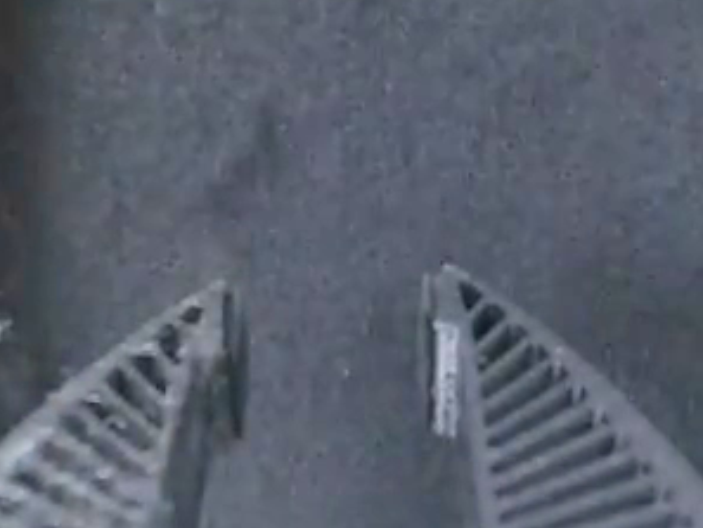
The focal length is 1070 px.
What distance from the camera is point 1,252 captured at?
16.5cm

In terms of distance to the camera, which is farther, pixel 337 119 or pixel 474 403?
pixel 337 119

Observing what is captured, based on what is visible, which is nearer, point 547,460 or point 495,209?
point 547,460

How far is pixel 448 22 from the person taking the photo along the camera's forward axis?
6.99 inches

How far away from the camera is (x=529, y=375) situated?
0.114 metres

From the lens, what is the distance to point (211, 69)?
17.4 centimetres

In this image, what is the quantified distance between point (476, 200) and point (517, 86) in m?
0.021

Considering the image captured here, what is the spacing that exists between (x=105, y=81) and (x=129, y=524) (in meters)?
0.096

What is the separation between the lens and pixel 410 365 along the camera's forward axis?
0.530 ft

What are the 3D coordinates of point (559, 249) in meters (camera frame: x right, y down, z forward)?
(0.032, -0.002, 0.167)

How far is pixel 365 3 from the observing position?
17.8 centimetres

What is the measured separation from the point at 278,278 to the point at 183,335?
4.3cm

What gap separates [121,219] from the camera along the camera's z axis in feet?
0.548

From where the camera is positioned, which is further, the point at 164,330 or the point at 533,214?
the point at 533,214

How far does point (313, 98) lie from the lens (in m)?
0.173

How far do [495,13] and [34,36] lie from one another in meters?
0.077

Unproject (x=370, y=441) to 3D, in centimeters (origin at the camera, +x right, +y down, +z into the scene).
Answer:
(0.3, 2.6, 15.8)

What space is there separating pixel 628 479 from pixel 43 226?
0.333 feet

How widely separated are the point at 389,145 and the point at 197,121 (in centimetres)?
3.1

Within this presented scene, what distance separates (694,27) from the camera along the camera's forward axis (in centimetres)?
17.8

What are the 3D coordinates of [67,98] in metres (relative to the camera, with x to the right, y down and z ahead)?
(-0.046, -0.027, 0.172)
